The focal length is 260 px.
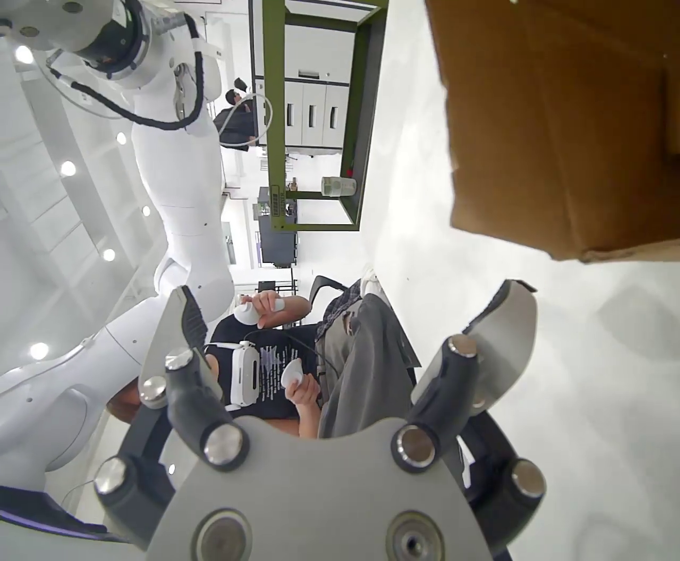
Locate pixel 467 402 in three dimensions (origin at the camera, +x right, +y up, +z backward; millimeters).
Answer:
(35, -36, -66)

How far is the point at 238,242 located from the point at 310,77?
4.174 meters

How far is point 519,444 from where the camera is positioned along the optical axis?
0.163 meters

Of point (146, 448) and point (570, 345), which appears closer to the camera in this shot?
point (146, 448)

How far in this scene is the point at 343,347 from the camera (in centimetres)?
62.9

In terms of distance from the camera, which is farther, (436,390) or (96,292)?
(96,292)

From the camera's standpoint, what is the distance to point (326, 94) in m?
1.192

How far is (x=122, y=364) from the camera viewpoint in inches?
14.66

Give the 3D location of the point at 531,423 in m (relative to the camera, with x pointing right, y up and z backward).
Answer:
(0.126, -0.101, -0.153)

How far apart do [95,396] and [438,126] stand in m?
0.572

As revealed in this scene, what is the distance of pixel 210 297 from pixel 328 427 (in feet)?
0.993

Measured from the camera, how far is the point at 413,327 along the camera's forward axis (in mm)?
300

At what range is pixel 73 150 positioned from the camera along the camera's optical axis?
3153 millimetres

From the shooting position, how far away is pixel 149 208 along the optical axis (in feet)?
14.953

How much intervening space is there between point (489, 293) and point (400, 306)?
152 mm

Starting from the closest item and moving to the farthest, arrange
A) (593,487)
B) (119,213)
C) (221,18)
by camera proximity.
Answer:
(593,487), (221,18), (119,213)

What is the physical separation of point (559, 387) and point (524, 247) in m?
0.083

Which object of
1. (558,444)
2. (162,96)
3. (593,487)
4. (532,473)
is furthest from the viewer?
(162,96)

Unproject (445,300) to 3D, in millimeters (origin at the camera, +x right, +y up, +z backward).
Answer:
(101, -30, -234)

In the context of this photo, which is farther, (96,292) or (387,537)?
(96,292)

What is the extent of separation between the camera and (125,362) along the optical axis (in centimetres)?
37.4

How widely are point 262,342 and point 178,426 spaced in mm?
750

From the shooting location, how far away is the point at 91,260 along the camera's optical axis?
11.824 feet
